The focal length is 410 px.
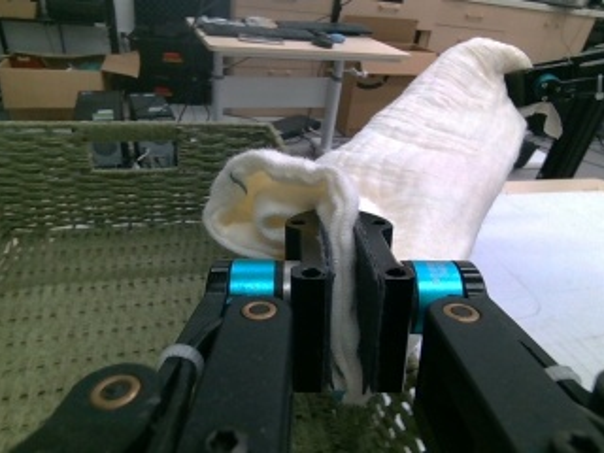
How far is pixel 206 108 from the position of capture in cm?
278.5

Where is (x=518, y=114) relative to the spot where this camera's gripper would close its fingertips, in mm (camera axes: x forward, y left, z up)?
(162, -137, 83)

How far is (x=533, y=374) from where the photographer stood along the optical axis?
0.056 metres

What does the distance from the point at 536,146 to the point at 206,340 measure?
2.712 metres

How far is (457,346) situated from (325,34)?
177.6cm

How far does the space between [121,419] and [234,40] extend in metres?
1.580

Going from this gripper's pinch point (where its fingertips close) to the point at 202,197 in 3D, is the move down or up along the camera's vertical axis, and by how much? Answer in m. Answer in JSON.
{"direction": "up", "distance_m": 0.038}

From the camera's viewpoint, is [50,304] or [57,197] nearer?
[50,304]

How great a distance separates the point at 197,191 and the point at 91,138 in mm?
110

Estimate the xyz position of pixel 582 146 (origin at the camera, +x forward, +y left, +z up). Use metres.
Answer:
(1.383, -0.940, 0.270)

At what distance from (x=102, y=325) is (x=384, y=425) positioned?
231 millimetres

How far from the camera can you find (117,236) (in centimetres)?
41.3

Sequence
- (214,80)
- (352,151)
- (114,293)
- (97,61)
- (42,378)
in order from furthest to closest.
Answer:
(97,61)
(214,80)
(114,293)
(42,378)
(352,151)

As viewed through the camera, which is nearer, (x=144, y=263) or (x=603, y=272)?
(x=144, y=263)

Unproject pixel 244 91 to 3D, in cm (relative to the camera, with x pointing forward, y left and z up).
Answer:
(191.2, 27.1, 63.2)

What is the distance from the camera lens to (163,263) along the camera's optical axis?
0.390 metres

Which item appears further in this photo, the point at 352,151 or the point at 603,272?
the point at 603,272

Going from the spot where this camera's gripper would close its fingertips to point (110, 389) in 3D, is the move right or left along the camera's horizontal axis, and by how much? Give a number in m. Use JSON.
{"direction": "left", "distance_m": 0.033}

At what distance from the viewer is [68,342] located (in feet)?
0.991

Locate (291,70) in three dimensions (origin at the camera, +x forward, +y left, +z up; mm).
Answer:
(2093, 55, 797)

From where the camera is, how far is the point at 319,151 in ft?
7.222

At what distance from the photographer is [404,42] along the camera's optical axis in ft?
8.777

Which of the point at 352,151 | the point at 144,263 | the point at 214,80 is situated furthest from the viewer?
the point at 214,80

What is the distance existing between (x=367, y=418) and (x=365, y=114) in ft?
8.129

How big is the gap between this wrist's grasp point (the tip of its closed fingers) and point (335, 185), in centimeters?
2.1

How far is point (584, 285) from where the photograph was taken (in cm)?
44.8

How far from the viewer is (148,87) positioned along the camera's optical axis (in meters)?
2.661
